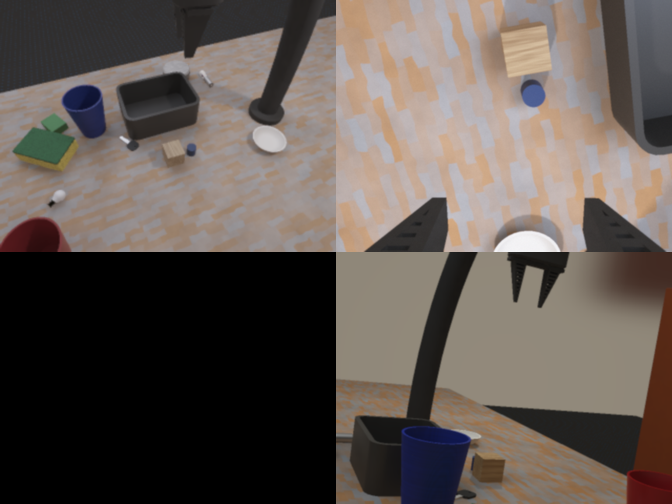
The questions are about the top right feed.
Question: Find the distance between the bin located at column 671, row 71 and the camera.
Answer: Close to 411 mm.

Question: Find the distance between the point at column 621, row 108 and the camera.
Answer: Close to 386 mm.

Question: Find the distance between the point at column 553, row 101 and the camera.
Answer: Close to 420 mm.

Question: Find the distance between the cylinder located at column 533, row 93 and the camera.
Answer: Close to 393 mm.

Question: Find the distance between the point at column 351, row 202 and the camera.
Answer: Close to 450 mm.

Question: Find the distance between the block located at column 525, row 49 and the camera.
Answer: Close to 363 mm.

